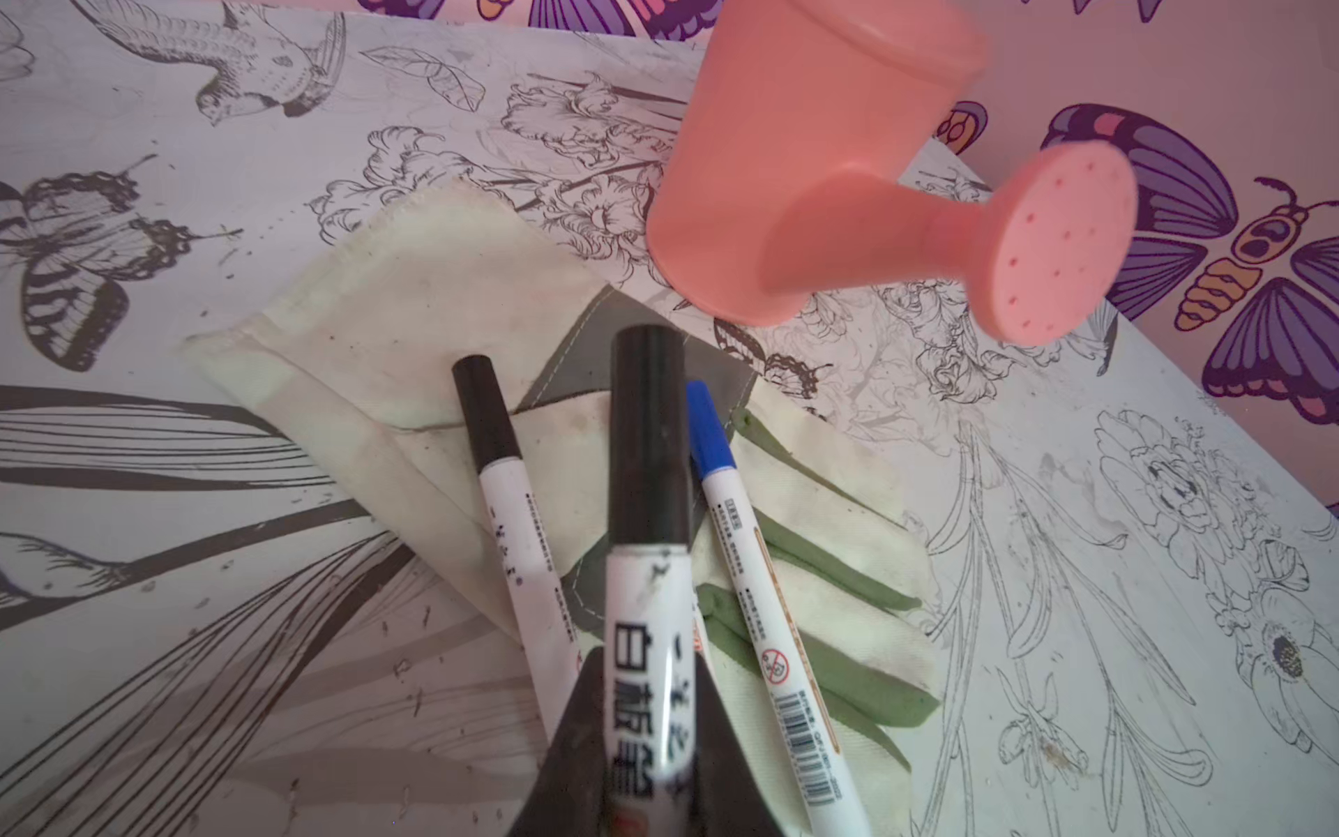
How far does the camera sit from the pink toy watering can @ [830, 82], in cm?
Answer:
about 15 cm
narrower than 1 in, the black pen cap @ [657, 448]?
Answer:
yes
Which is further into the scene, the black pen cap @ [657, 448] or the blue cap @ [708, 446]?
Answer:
the blue cap
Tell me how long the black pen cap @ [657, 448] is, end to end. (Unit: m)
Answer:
about 0.03 m
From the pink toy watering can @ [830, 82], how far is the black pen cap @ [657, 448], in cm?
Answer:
about 14 cm
